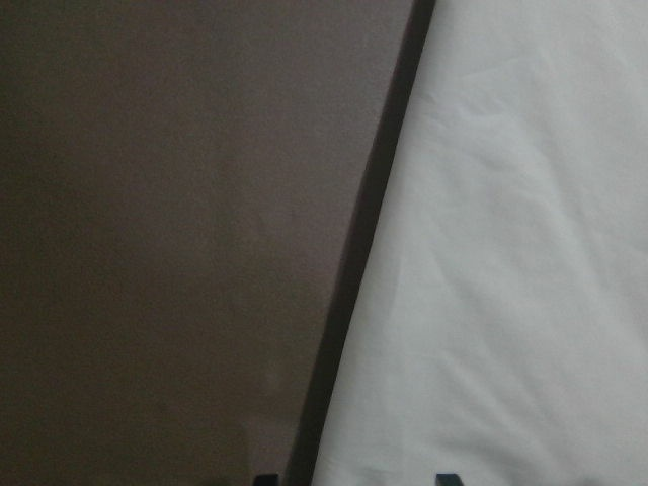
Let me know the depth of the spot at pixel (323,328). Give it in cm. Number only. 16.8
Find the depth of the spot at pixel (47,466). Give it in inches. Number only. 5.3
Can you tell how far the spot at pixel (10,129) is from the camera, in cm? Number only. 13.6
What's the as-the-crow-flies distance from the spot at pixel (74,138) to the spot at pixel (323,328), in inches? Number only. 4.0
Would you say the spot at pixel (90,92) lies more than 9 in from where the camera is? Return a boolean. false
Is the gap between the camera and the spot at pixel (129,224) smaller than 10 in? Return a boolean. true
